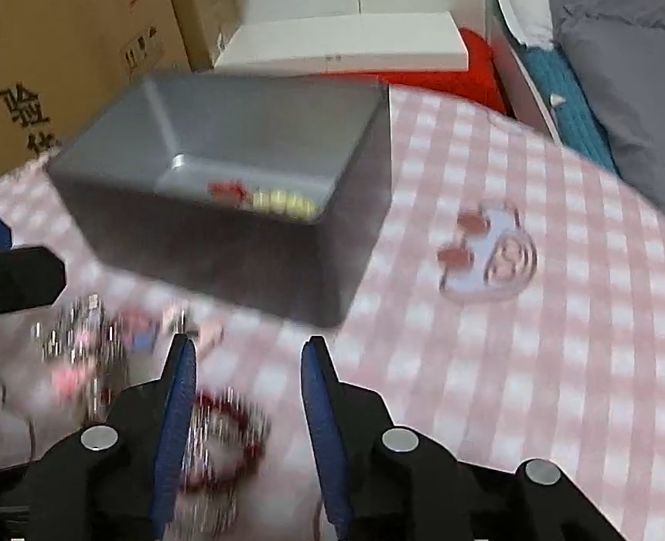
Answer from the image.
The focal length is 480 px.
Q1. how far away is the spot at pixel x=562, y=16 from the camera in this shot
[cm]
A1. 85.8 cm

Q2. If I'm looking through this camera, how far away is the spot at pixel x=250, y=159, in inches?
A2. 10.6 in

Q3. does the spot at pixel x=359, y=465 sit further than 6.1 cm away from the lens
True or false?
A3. true

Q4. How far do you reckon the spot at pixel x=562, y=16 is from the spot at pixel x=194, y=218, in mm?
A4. 1036 mm

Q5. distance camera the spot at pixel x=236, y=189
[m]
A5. 0.259 m

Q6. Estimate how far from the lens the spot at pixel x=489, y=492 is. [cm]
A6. 7.6 cm

